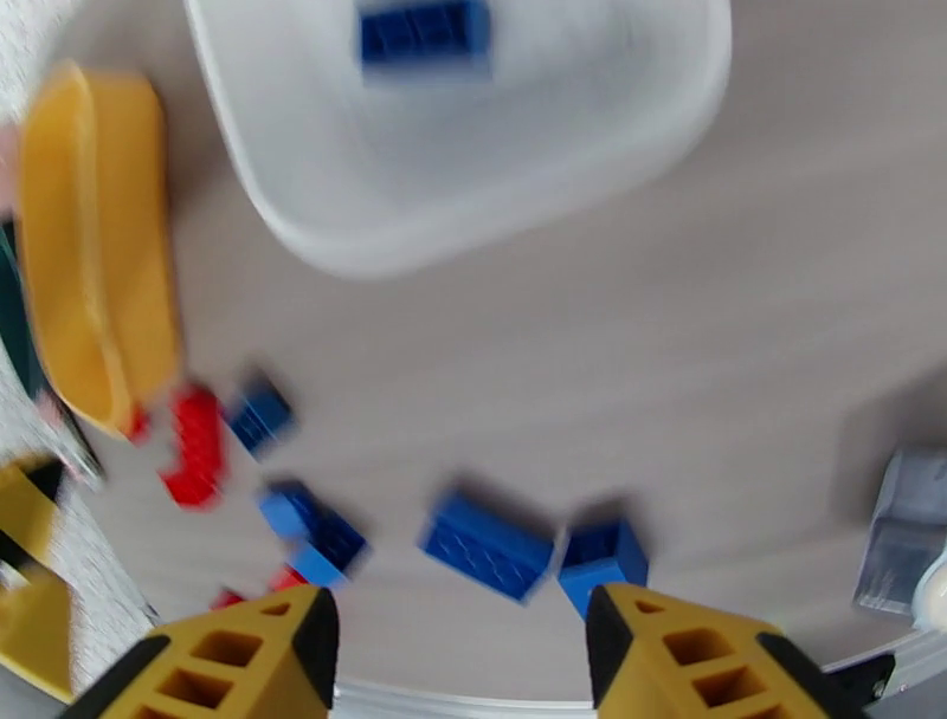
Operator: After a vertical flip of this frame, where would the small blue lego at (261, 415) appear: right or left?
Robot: Left.
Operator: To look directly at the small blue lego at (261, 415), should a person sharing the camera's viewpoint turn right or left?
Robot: Left.
